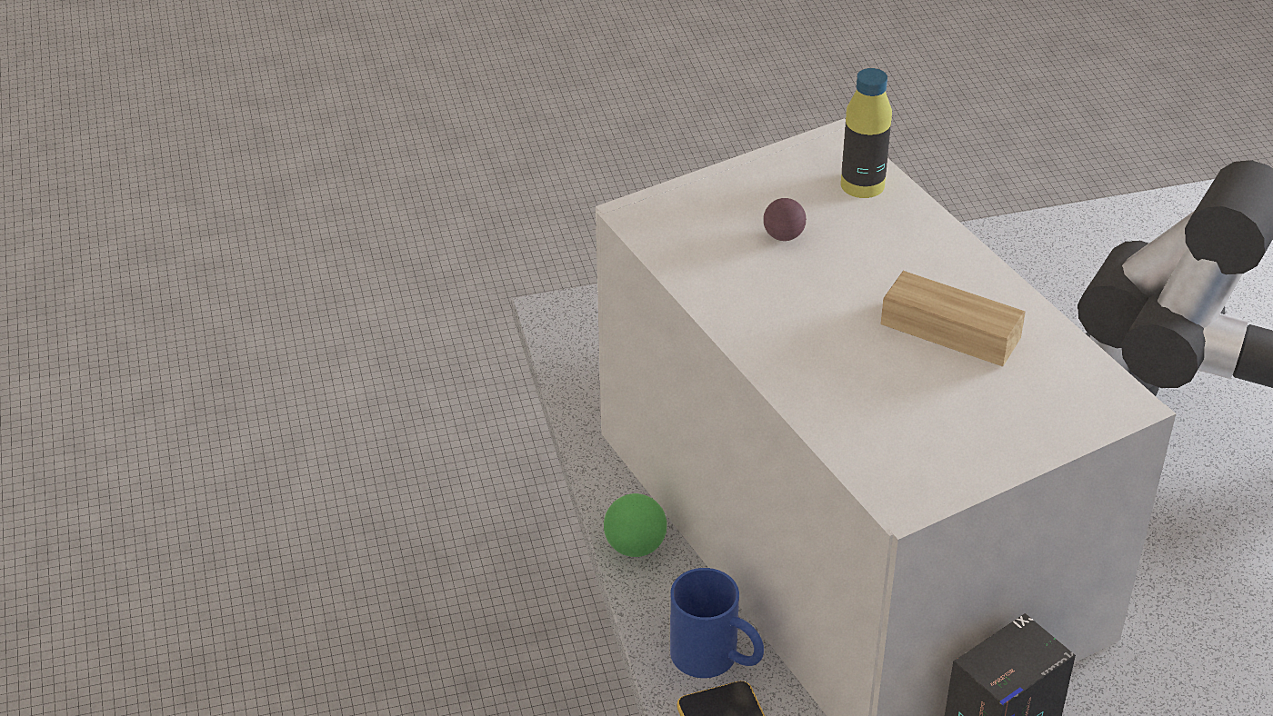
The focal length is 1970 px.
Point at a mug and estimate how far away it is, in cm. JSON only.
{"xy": [712, 632], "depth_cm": 191.0}
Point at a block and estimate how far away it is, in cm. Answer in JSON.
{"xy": [953, 318], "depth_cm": 182.1}
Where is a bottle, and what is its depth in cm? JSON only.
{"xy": [867, 136], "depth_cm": 196.1}
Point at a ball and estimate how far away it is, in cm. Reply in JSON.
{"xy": [785, 219], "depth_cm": 193.2}
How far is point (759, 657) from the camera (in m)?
1.92
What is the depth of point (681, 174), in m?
3.84
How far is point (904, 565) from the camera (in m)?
1.69
